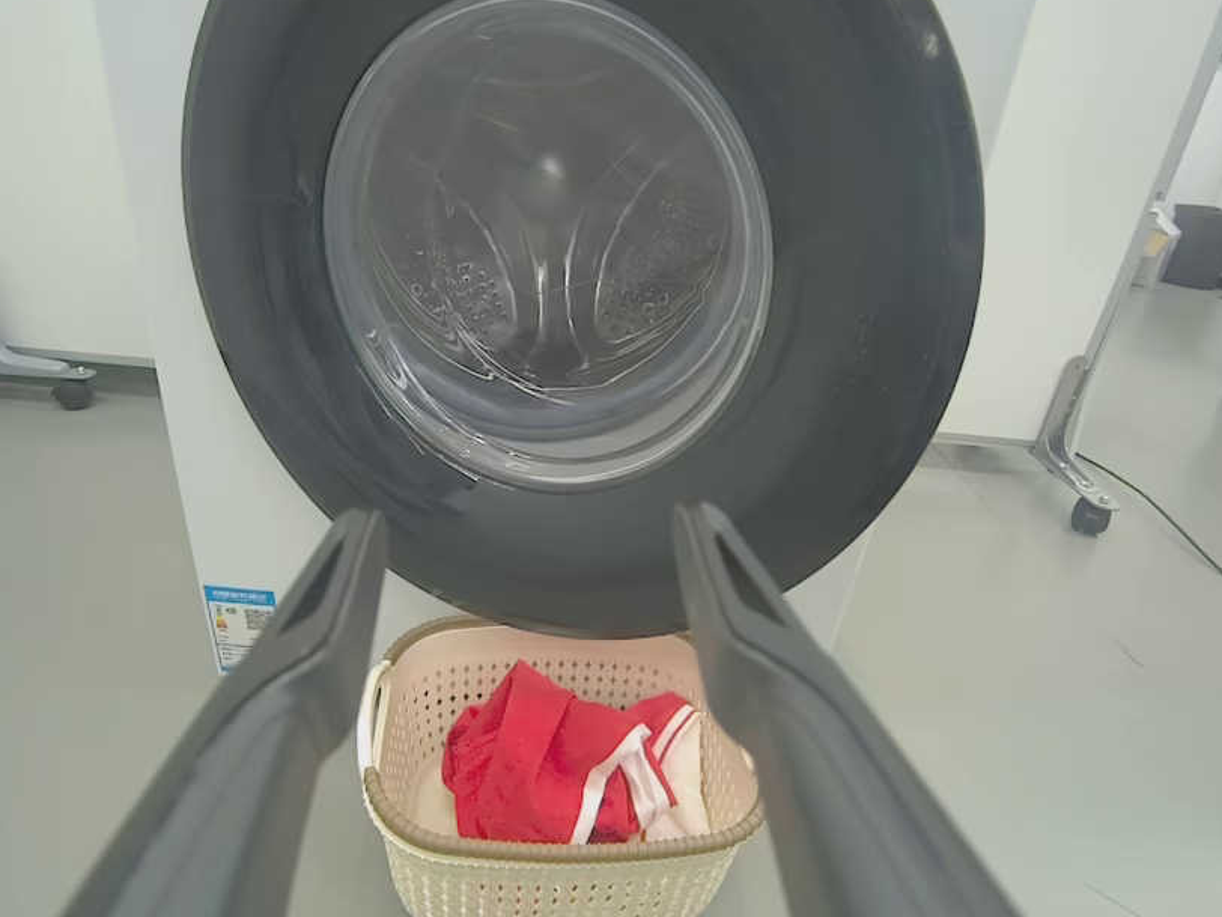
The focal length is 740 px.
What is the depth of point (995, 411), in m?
1.22
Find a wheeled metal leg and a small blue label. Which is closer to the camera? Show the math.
Wheeled metal leg: pixel (1096, 506), depth ≈ 111.4 cm
Small blue label: pixel (240, 604), depth ≈ 65.8 cm
Depths: 65.8 < 111.4
Closer to the camera: small blue label
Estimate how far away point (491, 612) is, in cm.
50.8
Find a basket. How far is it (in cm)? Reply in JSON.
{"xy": [488, 890], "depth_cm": 48.3}
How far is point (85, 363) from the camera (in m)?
1.18
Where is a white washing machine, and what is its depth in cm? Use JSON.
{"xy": [548, 134], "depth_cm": 50.3}
